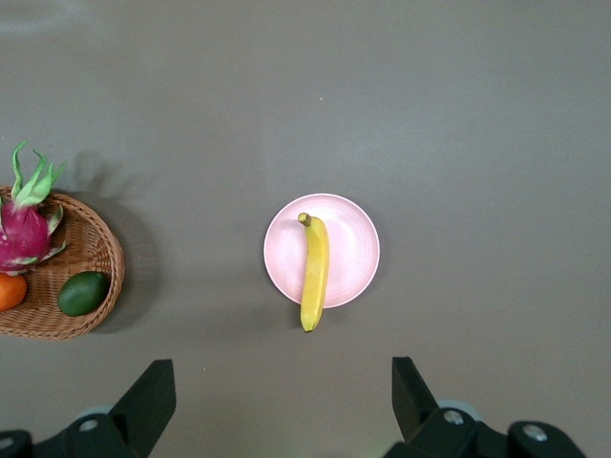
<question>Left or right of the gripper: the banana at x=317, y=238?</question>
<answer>right</answer>
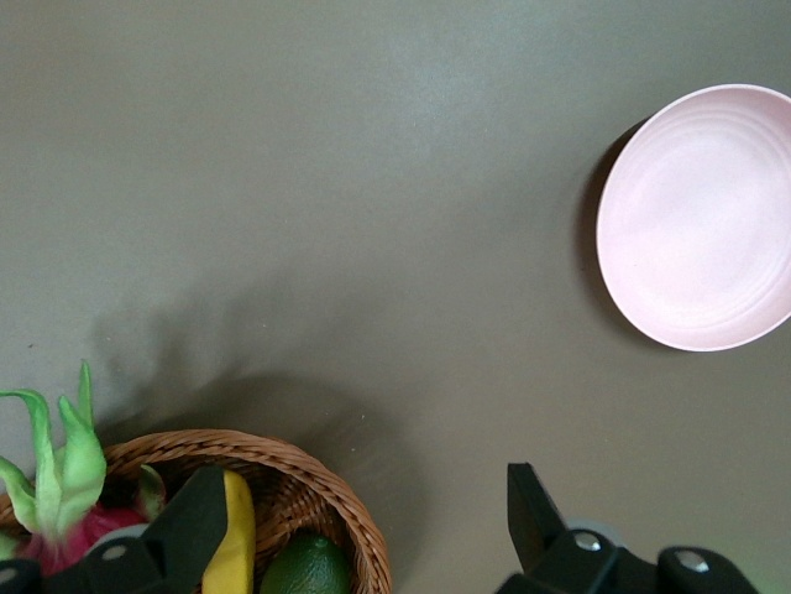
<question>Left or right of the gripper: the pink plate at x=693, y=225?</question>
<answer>right</answer>
